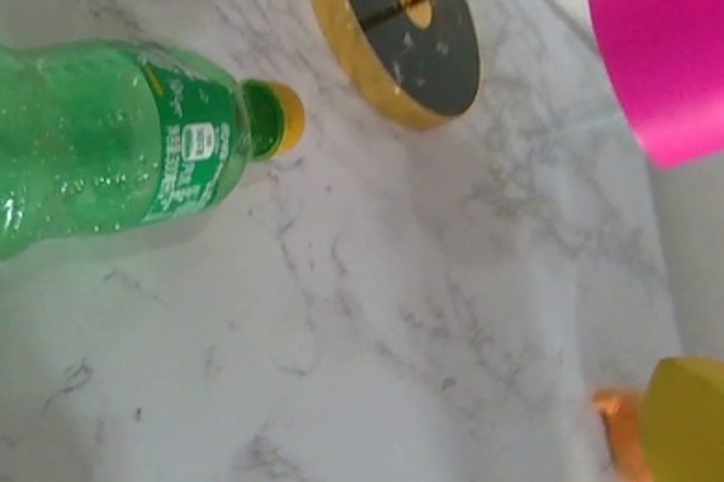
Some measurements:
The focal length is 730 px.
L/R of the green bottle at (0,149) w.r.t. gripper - Left.
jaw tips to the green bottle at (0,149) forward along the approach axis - 0.09 metres.
